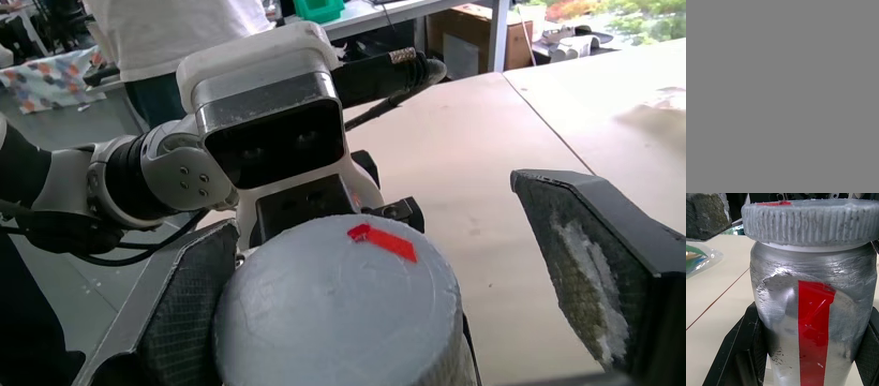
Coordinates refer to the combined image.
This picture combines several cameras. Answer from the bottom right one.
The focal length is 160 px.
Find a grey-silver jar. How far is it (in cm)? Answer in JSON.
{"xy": [816, 313], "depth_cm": 5.7}
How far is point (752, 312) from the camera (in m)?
0.07
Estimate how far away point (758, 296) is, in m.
0.06
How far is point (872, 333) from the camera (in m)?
0.06
